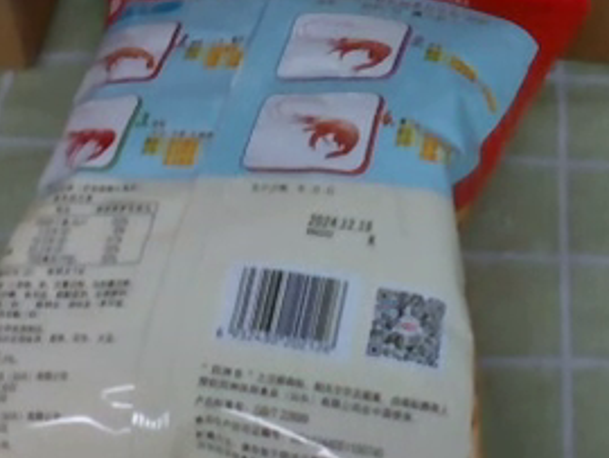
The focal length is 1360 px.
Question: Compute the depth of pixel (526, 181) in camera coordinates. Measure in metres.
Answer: Roughly 0.448 m

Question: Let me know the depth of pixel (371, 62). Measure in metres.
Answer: Roughly 0.389 m

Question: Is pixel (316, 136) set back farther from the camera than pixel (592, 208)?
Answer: No

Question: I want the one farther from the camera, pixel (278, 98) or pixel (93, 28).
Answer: Pixel (93, 28)

